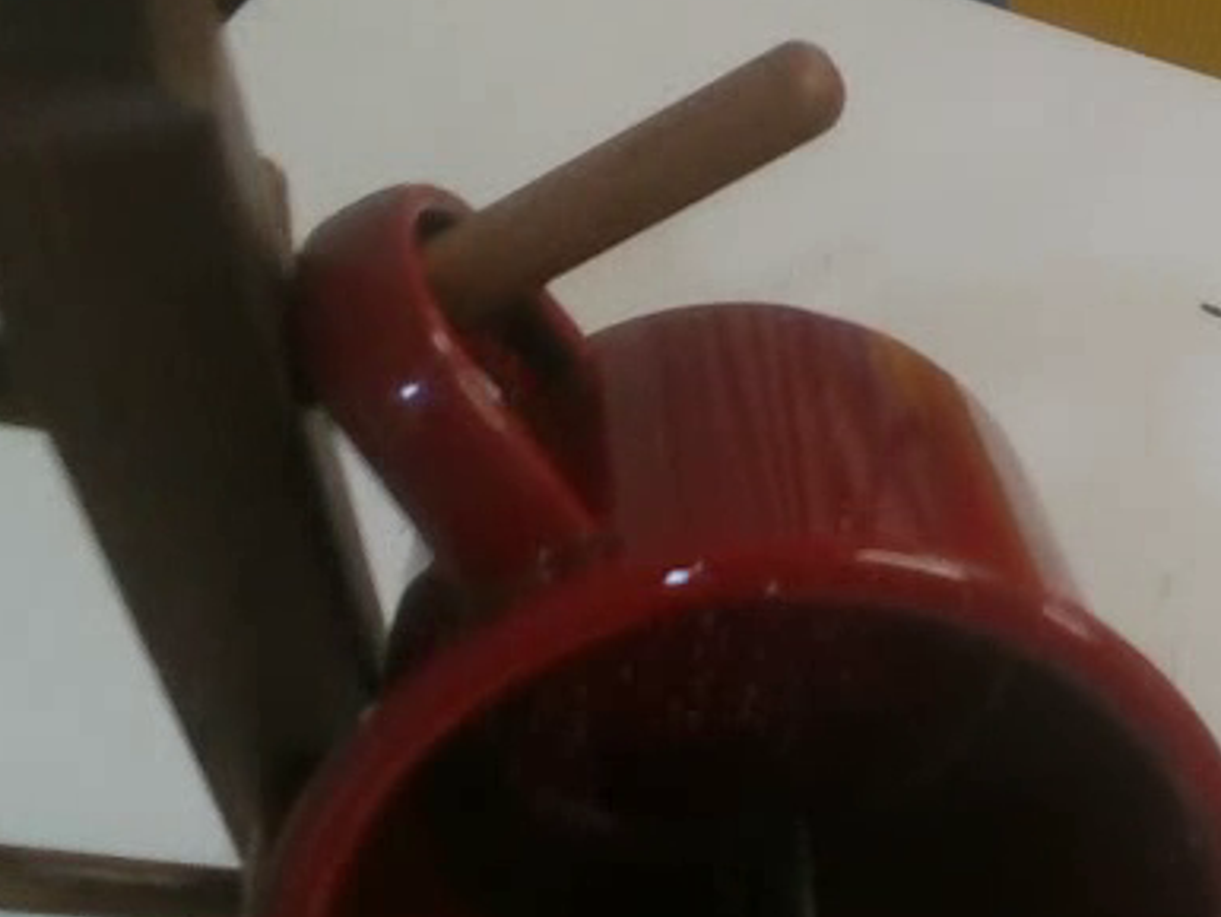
The camera is separated from the round peg by 18.0 cm.
The overall length of the round peg works out to 4.5 cm.
The red mug lies at roughly 23.6 cm from the camera.
